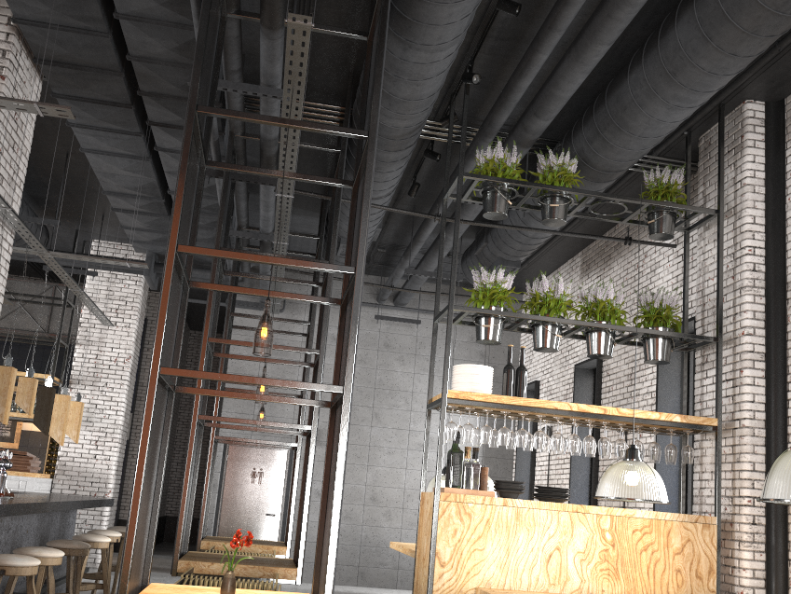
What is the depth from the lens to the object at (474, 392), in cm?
674.5
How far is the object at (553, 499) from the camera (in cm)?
668.1
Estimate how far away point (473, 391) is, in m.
6.727
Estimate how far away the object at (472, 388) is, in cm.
675.3
